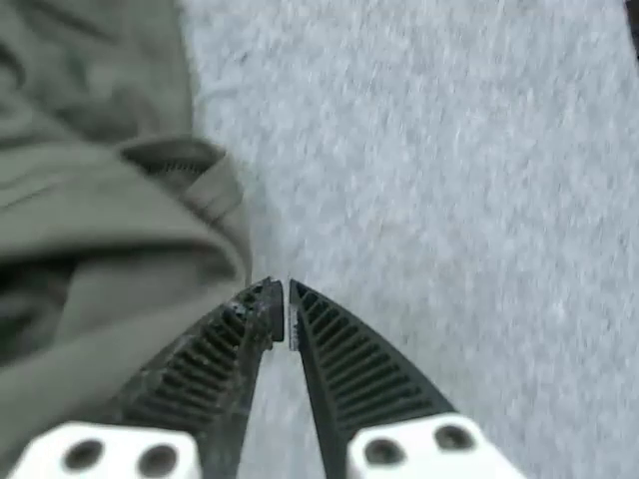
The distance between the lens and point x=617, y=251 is 0.30 m.
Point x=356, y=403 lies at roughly 0.09 m from the camera.
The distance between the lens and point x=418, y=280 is 0.26 m.
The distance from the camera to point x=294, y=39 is 0.22 m.
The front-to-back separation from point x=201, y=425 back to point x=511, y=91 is 0.18 m.
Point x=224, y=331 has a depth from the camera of 0.11 m.
